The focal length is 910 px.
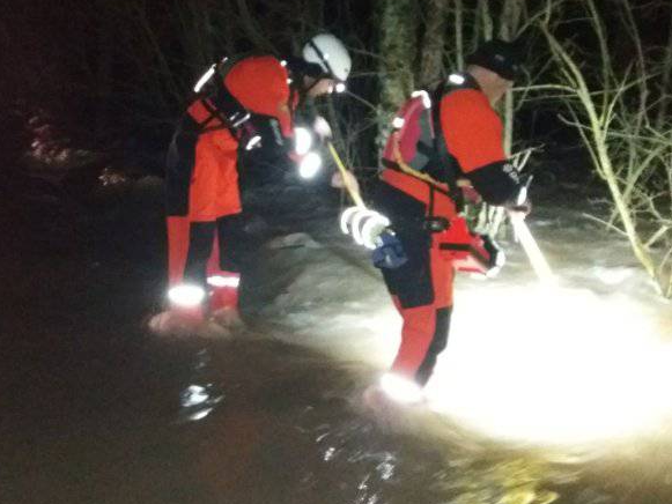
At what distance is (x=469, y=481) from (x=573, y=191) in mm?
6481

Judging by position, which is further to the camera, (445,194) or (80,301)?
(80,301)

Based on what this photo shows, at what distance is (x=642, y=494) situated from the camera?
3531 mm

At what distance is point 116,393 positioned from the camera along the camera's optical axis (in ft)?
15.0

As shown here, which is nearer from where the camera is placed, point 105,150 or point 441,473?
point 441,473

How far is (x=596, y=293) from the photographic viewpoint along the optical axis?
6.01 meters

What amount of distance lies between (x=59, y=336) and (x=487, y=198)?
290 centimetres

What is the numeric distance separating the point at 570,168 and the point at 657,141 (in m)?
5.39

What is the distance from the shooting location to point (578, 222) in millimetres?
8114

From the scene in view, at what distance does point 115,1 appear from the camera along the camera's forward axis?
13.1 m

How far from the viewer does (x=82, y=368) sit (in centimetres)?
492

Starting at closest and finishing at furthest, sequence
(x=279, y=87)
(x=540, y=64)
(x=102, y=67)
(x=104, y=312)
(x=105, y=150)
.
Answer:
(x=279, y=87) < (x=104, y=312) < (x=540, y=64) < (x=105, y=150) < (x=102, y=67)

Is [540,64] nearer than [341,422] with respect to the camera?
No

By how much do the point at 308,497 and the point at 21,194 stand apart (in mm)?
7173

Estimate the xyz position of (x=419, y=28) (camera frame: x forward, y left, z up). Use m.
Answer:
(8.89, -0.82, 2.21)

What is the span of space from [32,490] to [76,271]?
342cm

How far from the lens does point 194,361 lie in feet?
16.5

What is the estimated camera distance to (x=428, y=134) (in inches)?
154

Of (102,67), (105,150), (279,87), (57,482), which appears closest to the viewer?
(57,482)

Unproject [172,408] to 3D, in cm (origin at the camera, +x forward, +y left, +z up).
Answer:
(442, 79, -76)

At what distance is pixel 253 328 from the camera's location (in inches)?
216

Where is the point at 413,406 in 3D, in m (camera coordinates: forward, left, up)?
(4.23, -0.35, -0.71)

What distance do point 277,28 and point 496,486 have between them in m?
8.71
